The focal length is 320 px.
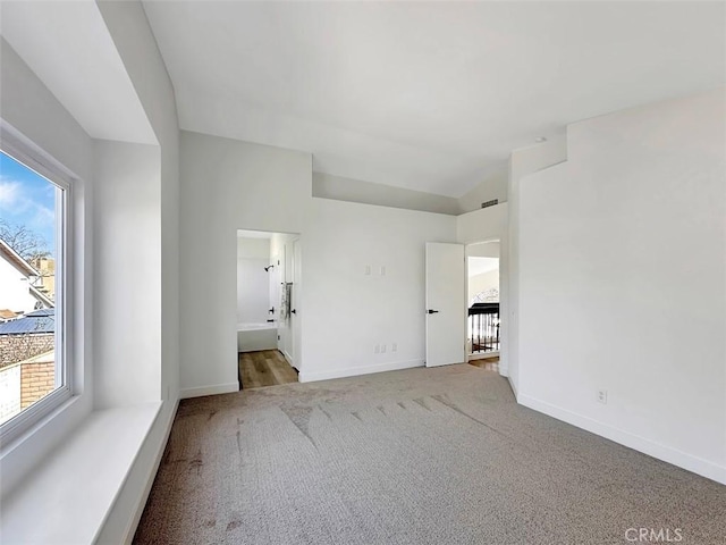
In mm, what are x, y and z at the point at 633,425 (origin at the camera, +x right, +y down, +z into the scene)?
(2252, 1270, 2646)

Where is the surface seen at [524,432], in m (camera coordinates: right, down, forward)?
(1.47, 1.45, 2.88)

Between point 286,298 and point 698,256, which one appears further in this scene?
point 286,298

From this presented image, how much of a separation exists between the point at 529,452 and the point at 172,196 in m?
3.77

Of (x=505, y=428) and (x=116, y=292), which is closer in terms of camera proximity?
(x=116, y=292)

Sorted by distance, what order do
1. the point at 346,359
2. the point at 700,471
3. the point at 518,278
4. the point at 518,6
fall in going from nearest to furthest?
the point at 518,6
the point at 700,471
the point at 518,278
the point at 346,359

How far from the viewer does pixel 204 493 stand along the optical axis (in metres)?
2.03

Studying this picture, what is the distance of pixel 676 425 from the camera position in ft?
7.92

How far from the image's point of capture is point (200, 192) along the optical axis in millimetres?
3734

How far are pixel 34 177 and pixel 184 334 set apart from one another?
238 centimetres

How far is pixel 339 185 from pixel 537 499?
4266 mm

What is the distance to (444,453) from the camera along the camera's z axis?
2.51 m

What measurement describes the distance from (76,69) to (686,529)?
13.0 feet

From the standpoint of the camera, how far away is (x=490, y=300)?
9.15 metres

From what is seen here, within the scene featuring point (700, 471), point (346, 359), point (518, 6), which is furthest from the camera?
point (346, 359)

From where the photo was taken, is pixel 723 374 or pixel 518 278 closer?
pixel 723 374

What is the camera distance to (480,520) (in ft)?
5.92

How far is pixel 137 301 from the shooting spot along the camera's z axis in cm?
223

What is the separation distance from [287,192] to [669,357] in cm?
412

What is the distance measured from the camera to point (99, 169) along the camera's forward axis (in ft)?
7.04

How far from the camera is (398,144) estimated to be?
169 inches

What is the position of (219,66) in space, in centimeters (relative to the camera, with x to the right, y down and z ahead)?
(-123, -176, 272)

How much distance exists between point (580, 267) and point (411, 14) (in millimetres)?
2599
